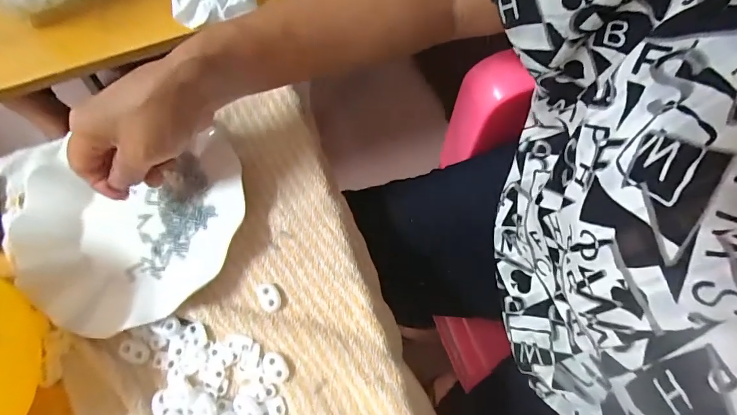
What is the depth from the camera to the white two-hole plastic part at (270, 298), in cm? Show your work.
Edge pixels: (269, 283), (269, 312)
Physical size parallel to the image plane: about 2.3 cm
Size in pixels = 312 - 283 = 29 px
Focal length: about 390 px
Distance from the camera = focal length * physical size / size in pixels = 390 * 2.3 / 29 = 30.9 cm
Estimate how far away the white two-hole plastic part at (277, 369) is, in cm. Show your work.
Edge pixels: (276, 352), (276, 383)
Physical size parallel to the image plane: about 2.2 cm
Size in pixels = 383 - 352 = 31 px
Distance from the camera = focal length * physical size / size in pixels = 390 * 2.2 / 31 = 27.7 cm
